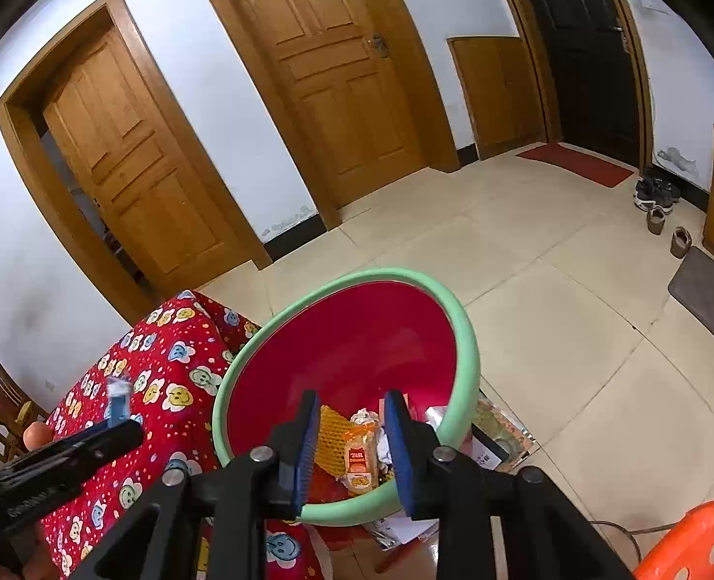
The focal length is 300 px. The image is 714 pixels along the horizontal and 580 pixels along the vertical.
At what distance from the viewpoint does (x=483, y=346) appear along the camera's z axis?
0.798 metres

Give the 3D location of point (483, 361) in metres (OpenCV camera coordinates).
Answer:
(0.352, 0.191, 0.758)

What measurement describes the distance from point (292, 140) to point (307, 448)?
1.548 m

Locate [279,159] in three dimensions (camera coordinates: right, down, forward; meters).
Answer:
(-0.388, -0.675, 1.385)

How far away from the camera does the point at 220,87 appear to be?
1.075 m

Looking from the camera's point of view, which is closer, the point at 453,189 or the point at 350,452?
the point at 350,452

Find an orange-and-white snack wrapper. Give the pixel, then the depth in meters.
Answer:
[361,459], 0.342 meters

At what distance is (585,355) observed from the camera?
2.075 feet

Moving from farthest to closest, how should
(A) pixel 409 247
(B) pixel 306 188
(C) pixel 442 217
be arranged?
(B) pixel 306 188 > (C) pixel 442 217 > (A) pixel 409 247

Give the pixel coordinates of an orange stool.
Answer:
(690, 559)

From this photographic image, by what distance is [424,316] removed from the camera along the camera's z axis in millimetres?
285

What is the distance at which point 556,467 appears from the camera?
0.464 meters

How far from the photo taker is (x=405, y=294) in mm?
290

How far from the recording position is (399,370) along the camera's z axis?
1.264ft

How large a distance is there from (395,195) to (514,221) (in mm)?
777

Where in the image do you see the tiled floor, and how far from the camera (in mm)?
(544, 301), 823 mm

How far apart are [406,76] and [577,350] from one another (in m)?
1.742

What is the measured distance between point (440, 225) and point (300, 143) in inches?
31.76

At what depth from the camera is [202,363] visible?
301mm

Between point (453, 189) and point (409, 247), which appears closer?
point (409, 247)
